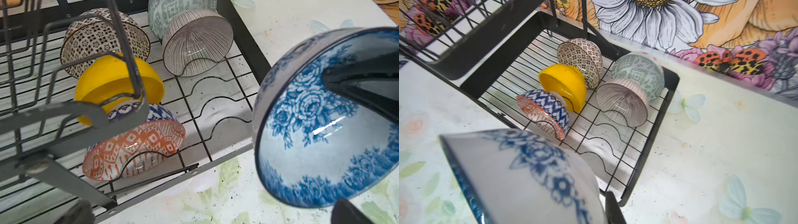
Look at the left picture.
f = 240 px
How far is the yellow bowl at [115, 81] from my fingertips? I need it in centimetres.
Roughly 22.2 cm.
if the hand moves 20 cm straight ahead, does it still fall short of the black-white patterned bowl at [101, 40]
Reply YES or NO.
YES.
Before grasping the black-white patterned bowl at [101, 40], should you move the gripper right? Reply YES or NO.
NO.
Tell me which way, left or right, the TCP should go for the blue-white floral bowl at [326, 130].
Right.
